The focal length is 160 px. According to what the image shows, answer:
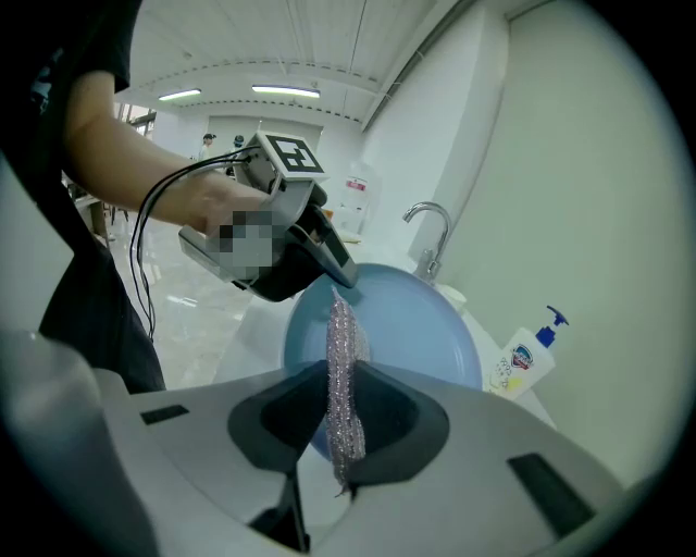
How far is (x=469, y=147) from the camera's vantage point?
488 mm

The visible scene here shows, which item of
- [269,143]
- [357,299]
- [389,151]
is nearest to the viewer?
[269,143]

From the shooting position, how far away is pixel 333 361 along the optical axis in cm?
9.9

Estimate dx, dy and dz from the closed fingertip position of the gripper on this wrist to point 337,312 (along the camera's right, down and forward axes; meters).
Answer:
(0.002, -0.030, 0.005)

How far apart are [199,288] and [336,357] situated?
1.709 meters

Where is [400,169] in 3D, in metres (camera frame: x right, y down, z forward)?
(0.380, -0.745, 0.966)

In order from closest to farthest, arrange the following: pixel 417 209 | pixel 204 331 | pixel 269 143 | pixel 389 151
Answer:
pixel 269 143 < pixel 417 209 < pixel 204 331 < pixel 389 151

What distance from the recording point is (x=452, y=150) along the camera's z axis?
506 millimetres

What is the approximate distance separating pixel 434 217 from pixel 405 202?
248mm

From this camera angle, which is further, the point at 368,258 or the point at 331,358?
the point at 368,258

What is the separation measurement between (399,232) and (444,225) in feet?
1.407

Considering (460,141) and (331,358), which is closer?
(331,358)

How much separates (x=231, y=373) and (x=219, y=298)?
1.423m

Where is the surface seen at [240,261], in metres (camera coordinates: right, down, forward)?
(-0.087, -0.014, 0.124)

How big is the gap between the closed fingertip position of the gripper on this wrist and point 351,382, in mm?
21

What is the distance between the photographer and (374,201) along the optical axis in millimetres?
1384

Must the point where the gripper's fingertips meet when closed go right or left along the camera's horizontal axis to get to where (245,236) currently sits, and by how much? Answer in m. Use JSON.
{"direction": "left", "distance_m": 0.074}

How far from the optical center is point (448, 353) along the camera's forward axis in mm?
181

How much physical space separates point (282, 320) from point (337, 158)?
430.8 centimetres

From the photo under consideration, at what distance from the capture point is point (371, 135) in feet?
7.558

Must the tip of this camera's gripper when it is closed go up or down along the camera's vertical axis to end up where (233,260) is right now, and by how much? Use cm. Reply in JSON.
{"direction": "up", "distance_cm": 6.8}

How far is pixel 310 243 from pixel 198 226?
10.5 centimetres

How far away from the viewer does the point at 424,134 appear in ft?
2.344

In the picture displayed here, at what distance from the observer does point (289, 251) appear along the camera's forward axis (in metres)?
0.170

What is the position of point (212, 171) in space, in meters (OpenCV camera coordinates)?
(-0.117, -0.095, 0.107)

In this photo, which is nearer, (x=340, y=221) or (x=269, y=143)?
(x=269, y=143)

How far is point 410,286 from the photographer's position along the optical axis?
23.8 centimetres
